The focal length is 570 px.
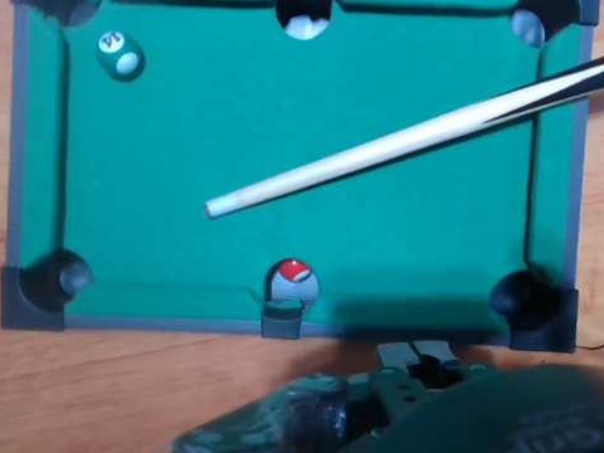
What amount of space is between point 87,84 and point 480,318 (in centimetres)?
28.4

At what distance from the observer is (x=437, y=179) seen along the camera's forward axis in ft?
1.181

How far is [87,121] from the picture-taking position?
1.193 feet

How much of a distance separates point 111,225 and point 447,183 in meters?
0.215

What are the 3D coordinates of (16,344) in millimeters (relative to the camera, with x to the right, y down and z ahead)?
(-211, 87, 428)

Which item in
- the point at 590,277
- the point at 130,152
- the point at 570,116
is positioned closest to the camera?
the point at 570,116

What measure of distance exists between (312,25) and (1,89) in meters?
0.232

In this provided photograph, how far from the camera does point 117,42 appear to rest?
340mm

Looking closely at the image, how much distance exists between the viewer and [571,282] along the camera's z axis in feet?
1.122

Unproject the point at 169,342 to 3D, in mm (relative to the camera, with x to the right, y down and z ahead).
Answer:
(-98, 86, 425)

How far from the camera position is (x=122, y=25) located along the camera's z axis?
0.360 meters

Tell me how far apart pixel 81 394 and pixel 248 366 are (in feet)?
0.414

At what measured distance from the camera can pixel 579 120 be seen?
33.9 centimetres

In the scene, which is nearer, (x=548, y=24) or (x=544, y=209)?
(x=544, y=209)

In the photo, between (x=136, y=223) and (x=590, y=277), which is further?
(x=590, y=277)

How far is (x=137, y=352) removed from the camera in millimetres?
426

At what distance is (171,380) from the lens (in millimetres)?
426

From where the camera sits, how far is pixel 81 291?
14.34 inches

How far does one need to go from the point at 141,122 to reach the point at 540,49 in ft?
0.829

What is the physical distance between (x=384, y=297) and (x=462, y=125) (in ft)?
0.381

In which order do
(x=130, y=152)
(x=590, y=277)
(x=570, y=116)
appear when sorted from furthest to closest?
(x=590, y=277) > (x=130, y=152) > (x=570, y=116)

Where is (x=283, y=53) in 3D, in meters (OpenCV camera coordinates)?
(-0.011, -0.108, 0.359)
